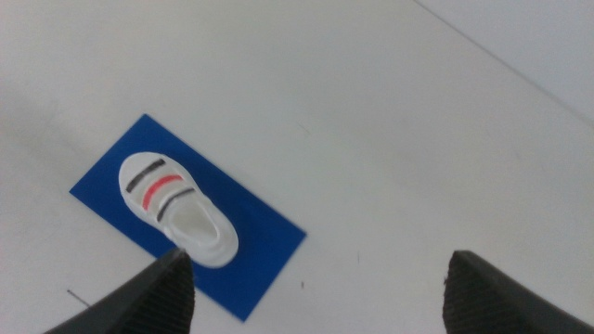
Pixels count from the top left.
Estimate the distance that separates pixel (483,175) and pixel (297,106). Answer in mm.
207 mm
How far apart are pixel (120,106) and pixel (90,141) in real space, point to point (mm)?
44 mm
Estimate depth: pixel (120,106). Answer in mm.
410 mm
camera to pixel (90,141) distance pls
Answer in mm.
397 mm
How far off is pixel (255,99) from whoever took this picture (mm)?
431 mm
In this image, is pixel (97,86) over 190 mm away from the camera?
yep
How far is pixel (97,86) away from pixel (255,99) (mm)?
154 mm
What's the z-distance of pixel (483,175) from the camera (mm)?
440 mm
